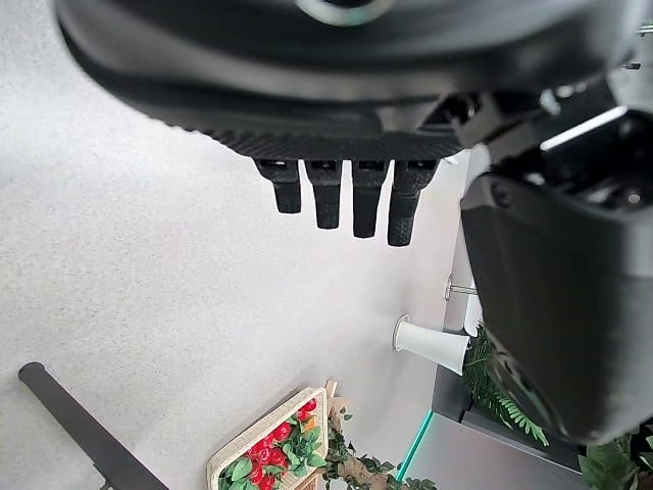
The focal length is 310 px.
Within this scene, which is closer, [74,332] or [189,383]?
[74,332]

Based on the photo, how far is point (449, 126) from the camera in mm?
62

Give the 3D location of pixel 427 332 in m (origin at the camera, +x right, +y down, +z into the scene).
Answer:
(0.483, 0.425, 1.754)

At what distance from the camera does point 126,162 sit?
53.1 cm

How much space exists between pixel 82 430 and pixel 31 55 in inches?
19.64

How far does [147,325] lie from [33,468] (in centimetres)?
26.0

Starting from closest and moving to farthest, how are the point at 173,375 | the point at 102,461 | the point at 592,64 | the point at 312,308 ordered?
the point at 592,64 → the point at 102,461 → the point at 173,375 → the point at 312,308

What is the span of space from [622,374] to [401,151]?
0.219 ft

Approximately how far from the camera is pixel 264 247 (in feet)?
2.758

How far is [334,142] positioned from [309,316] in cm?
101.5

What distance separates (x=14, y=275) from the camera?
17.00 inches

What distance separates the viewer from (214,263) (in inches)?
28.24

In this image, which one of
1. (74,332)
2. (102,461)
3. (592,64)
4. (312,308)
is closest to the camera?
(592,64)

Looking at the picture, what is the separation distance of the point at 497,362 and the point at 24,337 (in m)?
0.629

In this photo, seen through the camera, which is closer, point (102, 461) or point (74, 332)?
point (102, 461)

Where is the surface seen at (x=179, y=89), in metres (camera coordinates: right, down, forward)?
(-0.027, -0.028, 0.052)

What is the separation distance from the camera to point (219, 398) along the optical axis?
2.582 feet

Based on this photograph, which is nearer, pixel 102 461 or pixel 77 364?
pixel 102 461

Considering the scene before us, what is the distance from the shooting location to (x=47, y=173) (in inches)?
17.63

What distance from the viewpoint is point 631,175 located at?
55 mm

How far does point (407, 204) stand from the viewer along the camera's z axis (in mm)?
148

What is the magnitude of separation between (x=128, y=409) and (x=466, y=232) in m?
0.748

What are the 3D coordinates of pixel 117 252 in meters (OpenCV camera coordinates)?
(-0.393, -0.008, 0.542)
